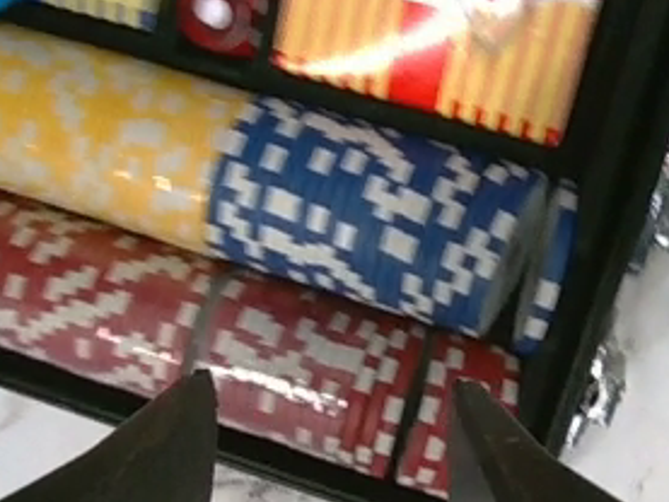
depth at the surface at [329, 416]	22 cm
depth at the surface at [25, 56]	22 cm
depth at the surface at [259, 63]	22 cm
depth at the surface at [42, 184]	22 cm
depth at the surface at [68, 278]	23 cm
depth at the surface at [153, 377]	23 cm
